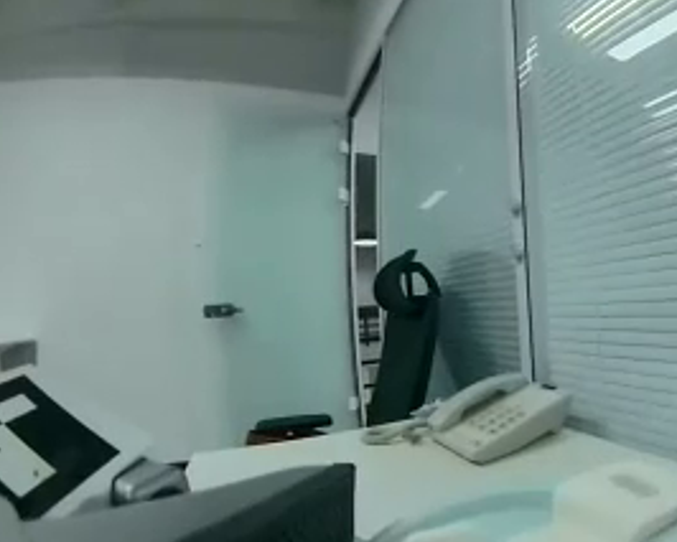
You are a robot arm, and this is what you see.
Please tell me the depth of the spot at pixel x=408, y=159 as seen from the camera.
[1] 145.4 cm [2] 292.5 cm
1
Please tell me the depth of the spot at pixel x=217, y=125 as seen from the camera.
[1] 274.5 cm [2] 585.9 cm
1
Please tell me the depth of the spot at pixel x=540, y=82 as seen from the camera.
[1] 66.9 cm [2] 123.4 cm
1
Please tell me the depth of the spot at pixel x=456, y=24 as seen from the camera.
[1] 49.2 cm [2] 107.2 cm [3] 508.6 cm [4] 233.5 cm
2
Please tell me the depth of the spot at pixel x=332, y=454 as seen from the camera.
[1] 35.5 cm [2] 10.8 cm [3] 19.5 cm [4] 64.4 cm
4
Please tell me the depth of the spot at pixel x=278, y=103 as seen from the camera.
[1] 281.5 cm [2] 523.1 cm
1
